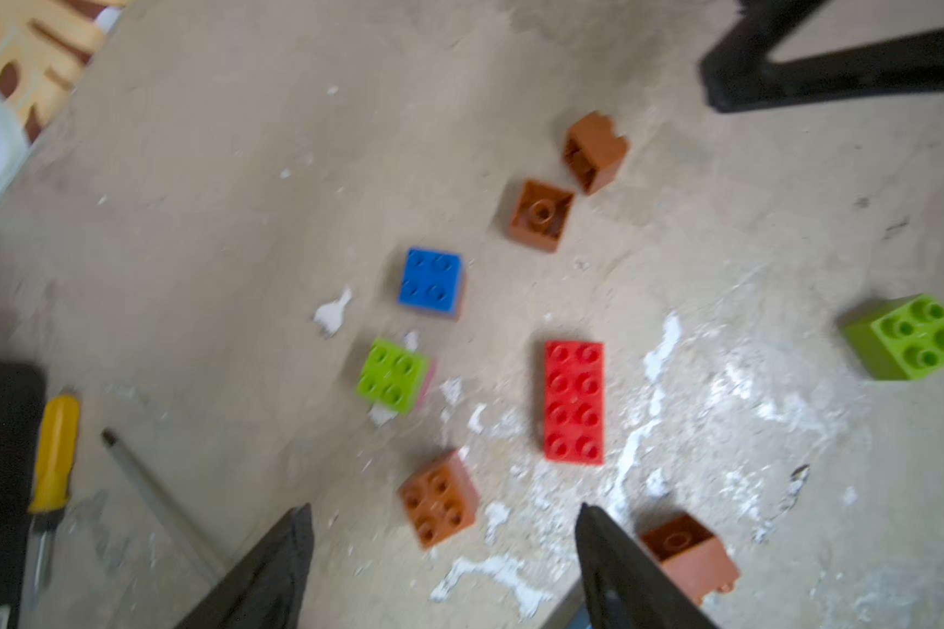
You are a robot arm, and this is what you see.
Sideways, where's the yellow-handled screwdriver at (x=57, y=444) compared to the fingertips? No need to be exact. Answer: left 28 cm
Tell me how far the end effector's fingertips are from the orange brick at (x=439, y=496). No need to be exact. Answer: 10 cm
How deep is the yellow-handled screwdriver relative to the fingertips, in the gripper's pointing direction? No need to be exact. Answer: 13 cm
